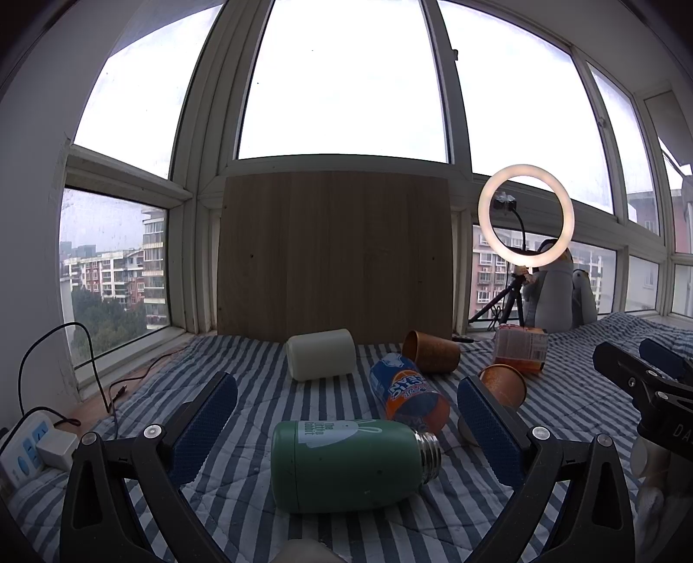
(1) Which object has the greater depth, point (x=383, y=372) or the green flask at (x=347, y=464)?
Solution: Point (x=383, y=372) is the farther one.
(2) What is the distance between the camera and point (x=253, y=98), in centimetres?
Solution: I'd say 58.9 cm.
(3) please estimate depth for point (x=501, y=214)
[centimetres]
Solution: It's about 59.0 cm away.
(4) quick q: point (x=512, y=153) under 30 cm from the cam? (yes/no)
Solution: No.
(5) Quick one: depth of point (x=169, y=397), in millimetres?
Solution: Somewhere near 293 mm.
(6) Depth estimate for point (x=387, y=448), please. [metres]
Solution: Its depth is about 0.162 m.
